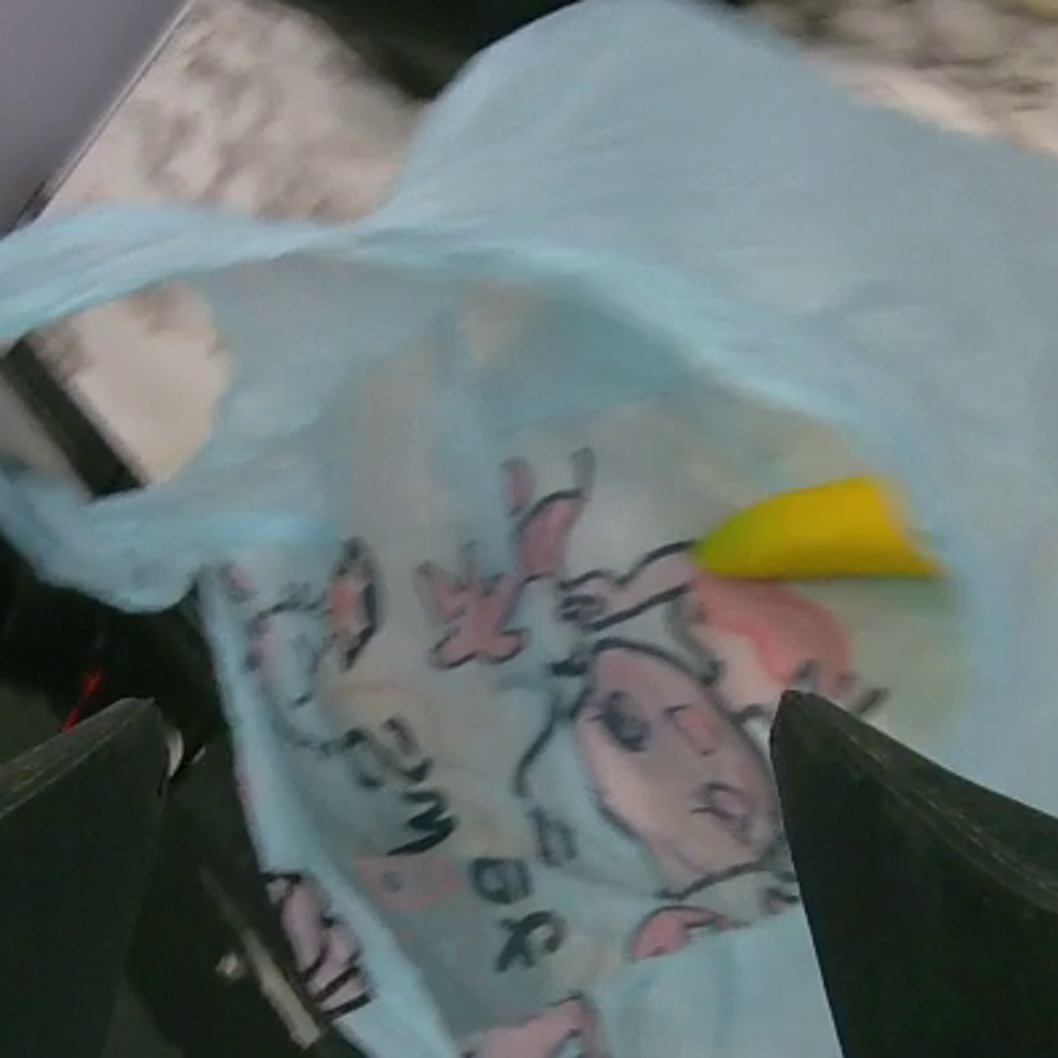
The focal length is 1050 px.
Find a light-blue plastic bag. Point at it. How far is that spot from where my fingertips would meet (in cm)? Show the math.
Where the fingertips would meet: at (468, 717), depth ≈ 14.9 cm
Light-blue plastic bag: at (659, 286), depth ≈ 19.5 cm
Forward = object depth - fingertip depth = 19.5 - 14.9 = 4.6 cm
Right of the fingertips ≈ 3.4 cm
Down from the fingertips ≈ -7.4 cm
Distance = √(forward² + right² + down²) = √(4.6² + 3.4² + (-7.4)²) = 9.4 cm
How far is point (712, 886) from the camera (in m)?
0.36
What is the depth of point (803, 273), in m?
0.21
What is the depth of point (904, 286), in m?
0.21
